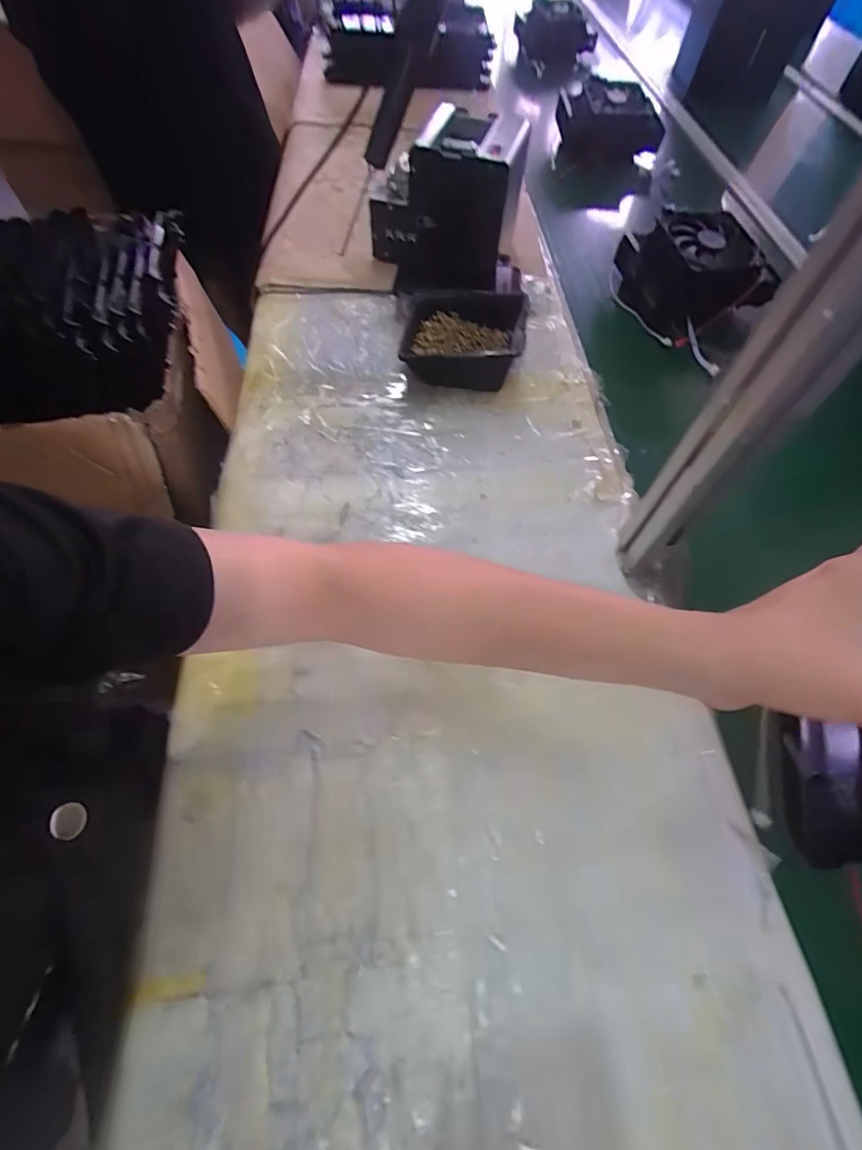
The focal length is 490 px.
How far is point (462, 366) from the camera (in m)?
0.56
